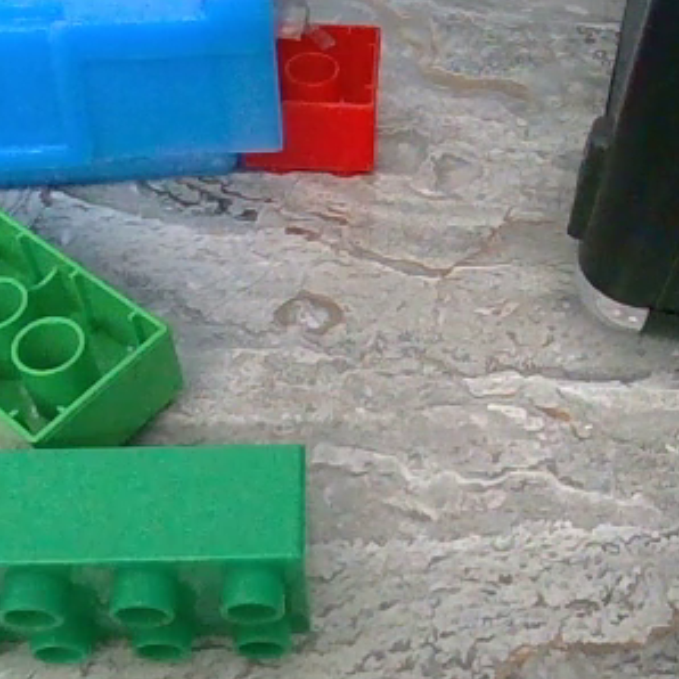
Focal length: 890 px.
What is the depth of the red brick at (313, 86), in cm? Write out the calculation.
Physical size ≈ 3.5 cm
Endpoints: (309, 172), (317, 26)
Size in the image = √((317 − 309)² + (172 − 26)²) = 146 px
Distance = focal length × physical size ÷ size in the image = 890 × 3.5 ÷ 146 = 21.3 cm
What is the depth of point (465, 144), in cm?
22.8
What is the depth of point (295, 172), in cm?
22.0
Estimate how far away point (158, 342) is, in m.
0.16
